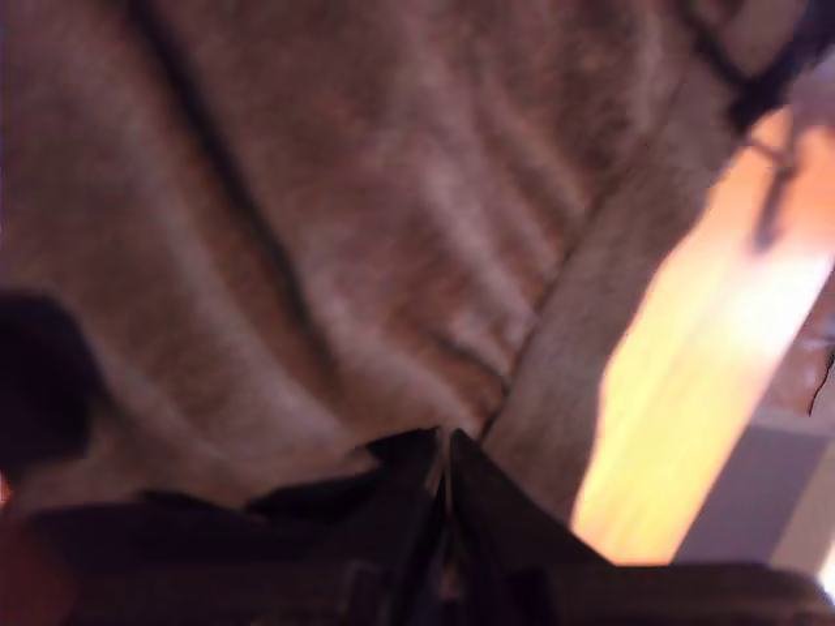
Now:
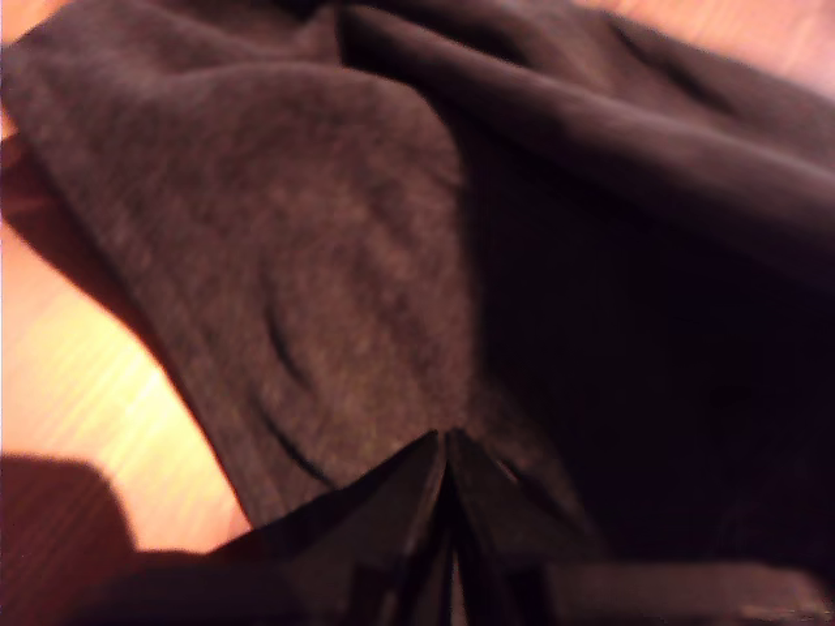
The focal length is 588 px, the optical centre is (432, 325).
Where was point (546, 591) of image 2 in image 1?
on the gripper
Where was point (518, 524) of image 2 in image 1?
on the gripper
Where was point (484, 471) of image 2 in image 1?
on the gripper
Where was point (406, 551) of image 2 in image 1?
on the gripper
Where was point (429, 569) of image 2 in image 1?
on the gripper
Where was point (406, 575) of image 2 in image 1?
on the gripper
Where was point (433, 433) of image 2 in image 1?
on the gripper
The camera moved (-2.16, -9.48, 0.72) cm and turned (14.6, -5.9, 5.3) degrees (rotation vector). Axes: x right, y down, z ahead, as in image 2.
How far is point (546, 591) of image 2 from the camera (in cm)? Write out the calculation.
Same point in image 1: it moves with the camera, so can't triangulate
Estimated depth ≈ 5.5 cm
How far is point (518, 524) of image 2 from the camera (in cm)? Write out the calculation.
Same point in image 1: it moves with the camera, so can't triangulate
Estimated depth ≈ 8.8 cm
